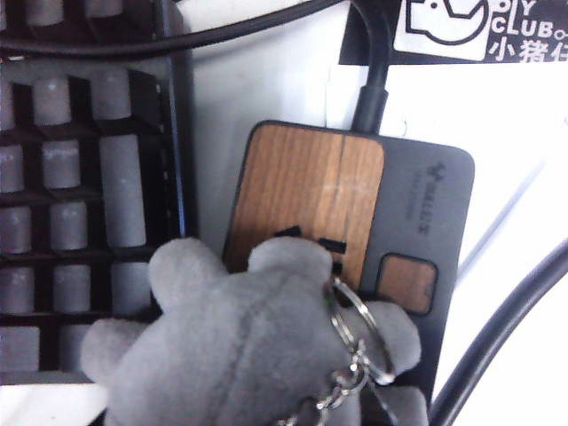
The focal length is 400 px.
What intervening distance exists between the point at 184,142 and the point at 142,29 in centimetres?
3.7

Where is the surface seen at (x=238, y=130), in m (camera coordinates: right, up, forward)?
(-0.021, 0.033, 0.163)

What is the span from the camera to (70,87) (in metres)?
0.121

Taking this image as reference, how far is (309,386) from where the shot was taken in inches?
2.81

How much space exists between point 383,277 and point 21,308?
11.2 cm

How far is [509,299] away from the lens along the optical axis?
140 mm

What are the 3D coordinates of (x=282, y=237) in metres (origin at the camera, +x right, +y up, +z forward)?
(-0.002, -0.007, 0.114)

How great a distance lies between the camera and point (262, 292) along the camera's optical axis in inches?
3.26

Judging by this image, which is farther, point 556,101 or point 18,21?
point 556,101

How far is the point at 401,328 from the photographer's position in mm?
101

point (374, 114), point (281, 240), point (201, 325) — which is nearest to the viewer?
point (201, 325)

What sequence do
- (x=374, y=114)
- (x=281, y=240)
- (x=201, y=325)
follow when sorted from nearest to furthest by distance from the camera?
(x=201, y=325), (x=281, y=240), (x=374, y=114)

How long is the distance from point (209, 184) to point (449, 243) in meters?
0.093

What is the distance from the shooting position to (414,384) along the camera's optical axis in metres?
0.114

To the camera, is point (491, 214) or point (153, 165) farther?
point (491, 214)

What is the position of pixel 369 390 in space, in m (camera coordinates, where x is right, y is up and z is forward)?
(0.017, -0.037, 0.085)

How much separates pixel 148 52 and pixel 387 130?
0.088 m

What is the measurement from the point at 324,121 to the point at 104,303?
0.101 m

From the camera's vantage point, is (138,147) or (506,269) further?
(506,269)

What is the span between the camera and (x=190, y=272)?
4.12 inches

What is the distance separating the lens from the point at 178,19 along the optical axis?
0.486 feet

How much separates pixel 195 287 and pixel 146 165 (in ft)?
0.145

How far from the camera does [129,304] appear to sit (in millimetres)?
123
